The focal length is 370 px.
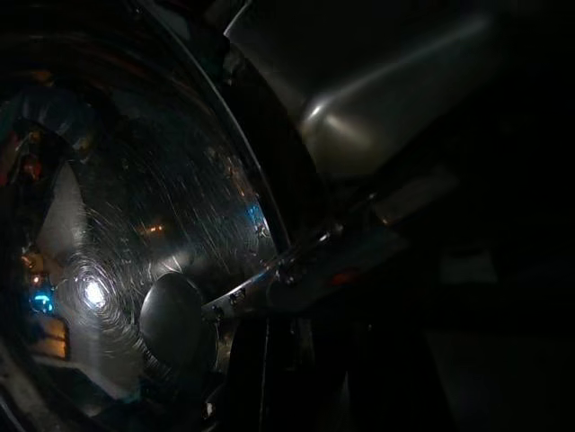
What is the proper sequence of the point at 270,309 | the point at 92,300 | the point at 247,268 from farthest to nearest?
the point at 92,300 → the point at 247,268 → the point at 270,309

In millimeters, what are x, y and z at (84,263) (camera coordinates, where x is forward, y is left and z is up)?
(159, 91, -22)

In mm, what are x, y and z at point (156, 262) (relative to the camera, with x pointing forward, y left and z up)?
(141, 52, -19)

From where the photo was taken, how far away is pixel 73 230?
0.520ft

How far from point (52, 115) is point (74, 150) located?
0.050 feet

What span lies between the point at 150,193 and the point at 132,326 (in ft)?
0.193

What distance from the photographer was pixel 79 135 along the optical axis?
147mm

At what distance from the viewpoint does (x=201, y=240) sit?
0.127 m

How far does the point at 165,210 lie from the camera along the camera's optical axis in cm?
13.5

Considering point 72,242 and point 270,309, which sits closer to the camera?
point 270,309

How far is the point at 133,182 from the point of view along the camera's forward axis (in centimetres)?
14.1

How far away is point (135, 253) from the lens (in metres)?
0.147

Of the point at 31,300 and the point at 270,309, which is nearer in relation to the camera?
the point at 270,309

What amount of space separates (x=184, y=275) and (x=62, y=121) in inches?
3.19

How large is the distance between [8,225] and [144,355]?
8.1 cm

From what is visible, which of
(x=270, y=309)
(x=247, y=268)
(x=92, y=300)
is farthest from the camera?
(x=92, y=300)

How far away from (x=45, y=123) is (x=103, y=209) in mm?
41

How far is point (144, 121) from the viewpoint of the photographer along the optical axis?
0.131 m

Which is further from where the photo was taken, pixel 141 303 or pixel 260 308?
pixel 141 303

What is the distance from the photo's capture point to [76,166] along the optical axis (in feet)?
0.501

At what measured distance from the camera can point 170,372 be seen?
141 mm

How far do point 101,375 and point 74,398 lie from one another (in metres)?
0.019

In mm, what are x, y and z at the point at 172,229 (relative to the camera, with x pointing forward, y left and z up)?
(135, 44, -6)
